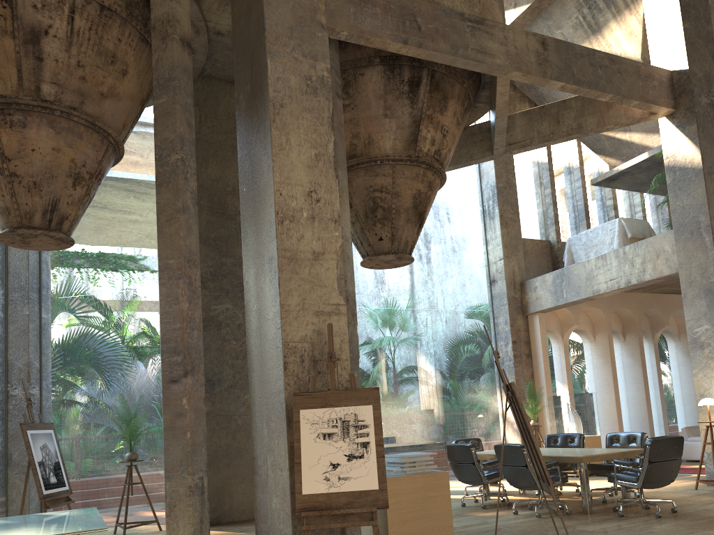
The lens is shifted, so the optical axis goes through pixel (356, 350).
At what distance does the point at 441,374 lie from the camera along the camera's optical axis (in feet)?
172

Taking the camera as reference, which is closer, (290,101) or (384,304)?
(290,101)

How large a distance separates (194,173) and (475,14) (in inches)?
171

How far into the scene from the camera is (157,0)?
6768mm

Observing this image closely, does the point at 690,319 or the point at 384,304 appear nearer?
the point at 690,319

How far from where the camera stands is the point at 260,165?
224 inches

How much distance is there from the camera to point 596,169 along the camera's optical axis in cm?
5125

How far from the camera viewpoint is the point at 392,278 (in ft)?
178

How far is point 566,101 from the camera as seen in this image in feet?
33.1

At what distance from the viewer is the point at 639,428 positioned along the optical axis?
14106mm

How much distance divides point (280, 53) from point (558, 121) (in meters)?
6.18

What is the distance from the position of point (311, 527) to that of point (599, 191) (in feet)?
175

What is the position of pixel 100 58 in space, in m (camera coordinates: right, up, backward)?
(-2.86, 3.26, -6.84)

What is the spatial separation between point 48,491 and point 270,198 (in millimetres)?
4591

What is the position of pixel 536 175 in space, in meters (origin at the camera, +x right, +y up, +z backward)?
(14.74, 14.33, -50.31)

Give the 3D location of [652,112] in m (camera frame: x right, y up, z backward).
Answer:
(4.58, 3.69, -9.50)

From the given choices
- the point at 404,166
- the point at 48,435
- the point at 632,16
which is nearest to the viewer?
the point at 48,435

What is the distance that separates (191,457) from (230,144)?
5004mm

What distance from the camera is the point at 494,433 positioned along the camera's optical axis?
5100 centimetres

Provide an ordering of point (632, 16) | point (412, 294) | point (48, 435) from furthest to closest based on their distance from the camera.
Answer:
1. point (412, 294)
2. point (632, 16)
3. point (48, 435)

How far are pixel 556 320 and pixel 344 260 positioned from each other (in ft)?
25.9

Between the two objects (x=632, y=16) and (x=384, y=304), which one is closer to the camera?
(x=632, y=16)

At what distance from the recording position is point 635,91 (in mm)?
9028
